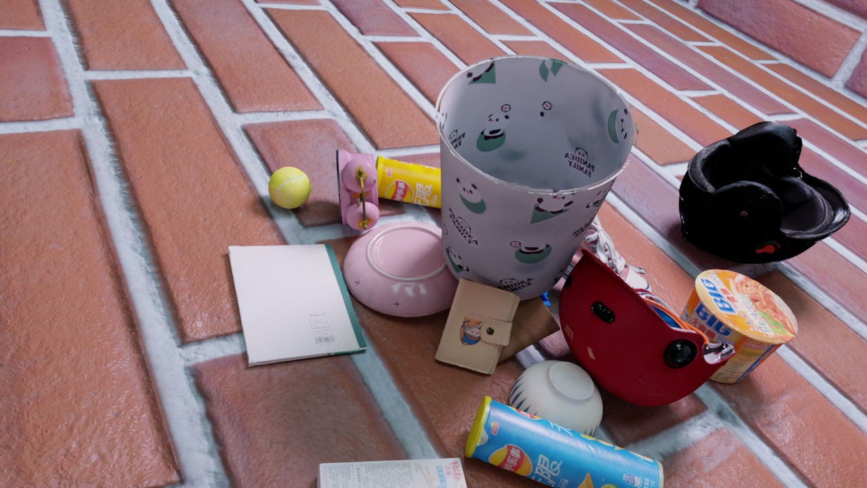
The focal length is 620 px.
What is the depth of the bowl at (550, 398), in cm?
78.0
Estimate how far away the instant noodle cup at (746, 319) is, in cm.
92.8
